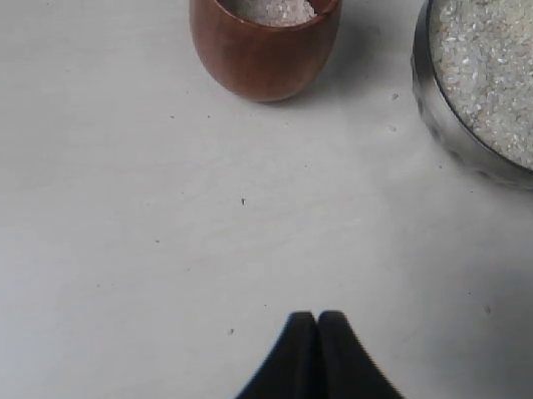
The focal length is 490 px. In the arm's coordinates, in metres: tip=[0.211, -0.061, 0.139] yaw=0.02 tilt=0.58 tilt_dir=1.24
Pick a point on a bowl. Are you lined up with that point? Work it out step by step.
Bowl: pixel (264, 64)
Going straight down, the gripper lands at: (252, 326)
Offset right in the image ≈ -0.004 m
Offset up in the image ≈ 0.123 m
Image right, in the arm's axes = (cos(yaw), sin(yaw)) = (cos(0.02), sin(0.02)) = (1.000, 0.020)
Image up, in the arm's axes = (-sin(yaw), cos(yaw)) = (-0.020, 1.000)
Move = offset right × image right + offset up × image up = -0.004 × (1.000, 0.020) + 0.123 × (-0.020, 1.000) = (-0.006, 0.123) m
Goal = tip + move = (0.211, -0.061) + (-0.006, 0.123) = (0.205, 0.062) m
Distance to move = √((-0.006)² + 0.123²) = 0.123 m
Lined up (within 0.02 m)? 0.123 ≥ 0.02, so no
